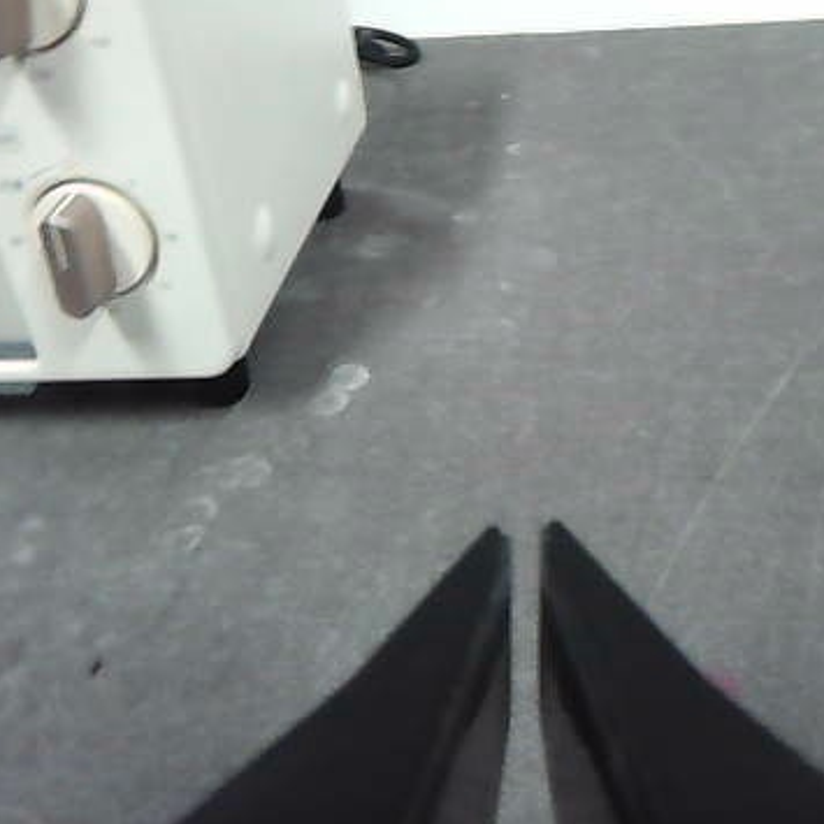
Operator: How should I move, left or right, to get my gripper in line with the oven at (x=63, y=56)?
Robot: Left.
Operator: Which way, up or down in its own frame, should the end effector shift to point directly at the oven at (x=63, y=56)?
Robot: Up.
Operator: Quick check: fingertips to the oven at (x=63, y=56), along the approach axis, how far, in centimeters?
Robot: 17.8 cm.
